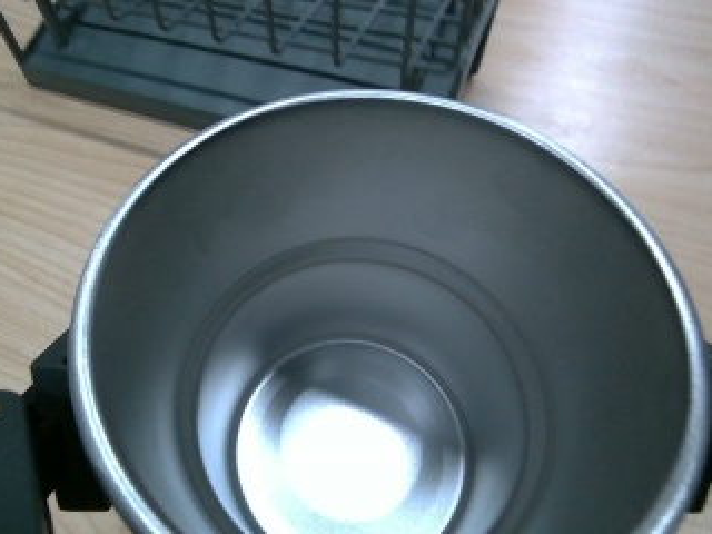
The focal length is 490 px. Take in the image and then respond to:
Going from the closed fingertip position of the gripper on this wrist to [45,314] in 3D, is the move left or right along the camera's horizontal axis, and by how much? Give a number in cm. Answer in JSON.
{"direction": "left", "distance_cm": 11.6}

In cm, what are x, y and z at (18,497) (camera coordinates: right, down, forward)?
(-3.4, 2.3, 4.6)

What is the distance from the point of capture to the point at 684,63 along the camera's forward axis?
0.276 m

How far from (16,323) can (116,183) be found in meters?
0.075

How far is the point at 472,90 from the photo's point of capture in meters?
0.258

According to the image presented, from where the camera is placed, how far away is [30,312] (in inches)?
6.80

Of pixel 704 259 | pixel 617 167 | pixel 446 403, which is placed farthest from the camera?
pixel 617 167

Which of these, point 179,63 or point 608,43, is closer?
point 179,63

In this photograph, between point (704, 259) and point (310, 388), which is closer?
point (310, 388)

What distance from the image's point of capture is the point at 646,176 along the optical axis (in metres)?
0.223

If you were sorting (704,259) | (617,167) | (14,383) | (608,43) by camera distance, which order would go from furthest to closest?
(608,43), (617,167), (704,259), (14,383)

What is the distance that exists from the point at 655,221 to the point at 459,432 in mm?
150

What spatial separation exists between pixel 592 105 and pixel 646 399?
0.729 ft

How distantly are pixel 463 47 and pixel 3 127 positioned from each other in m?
0.230

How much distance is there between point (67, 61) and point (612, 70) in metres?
0.292

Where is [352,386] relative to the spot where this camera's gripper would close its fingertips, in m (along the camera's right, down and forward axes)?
(-0.001, 0.023, 0.008)

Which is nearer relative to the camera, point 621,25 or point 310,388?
point 310,388

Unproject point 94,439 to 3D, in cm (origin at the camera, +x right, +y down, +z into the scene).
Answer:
(-3.0, 2.0, 5.4)

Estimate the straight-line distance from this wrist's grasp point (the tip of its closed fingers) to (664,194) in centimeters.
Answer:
17.2

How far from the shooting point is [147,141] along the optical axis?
0.230 metres

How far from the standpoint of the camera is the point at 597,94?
25.8cm

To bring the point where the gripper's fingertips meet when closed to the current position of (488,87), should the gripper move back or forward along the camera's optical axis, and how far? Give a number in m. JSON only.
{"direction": "forward", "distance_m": 0.146}

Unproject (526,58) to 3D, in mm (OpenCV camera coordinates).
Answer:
(94, -116, 276)

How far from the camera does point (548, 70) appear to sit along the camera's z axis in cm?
27.0

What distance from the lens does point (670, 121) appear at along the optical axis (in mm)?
246

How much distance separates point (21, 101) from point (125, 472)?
0.898 ft

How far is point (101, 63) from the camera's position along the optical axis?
0.239 metres
